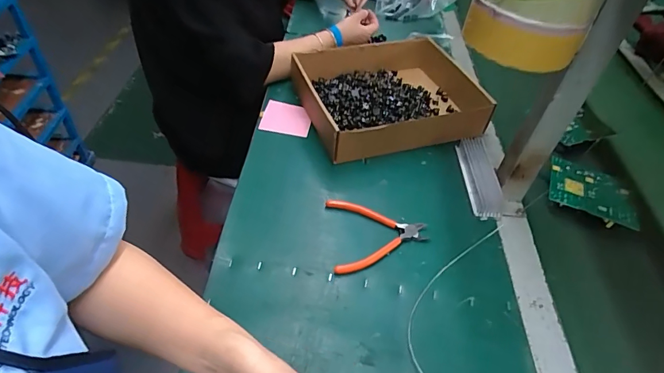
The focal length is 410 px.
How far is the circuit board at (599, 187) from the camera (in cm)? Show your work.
Edge pixels: (549, 178), (637, 212)
True span ≈ 15.2 cm
Apparent span = √((637 − 549)² + (212 − 178)²) = 94 px
Depth = focal length × true span / apparent span = 410 × 15.2 / 94 = 66.3 cm
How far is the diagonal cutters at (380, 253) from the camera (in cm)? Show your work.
Edge pixels: (325, 201), (427, 239)
True span ≈ 15.1 cm
Apparent span = √((427 − 325)² + (239 − 201)²) = 109 px
Depth = focal length × true span / apparent span = 410 × 15.1 / 109 = 56.8 cm
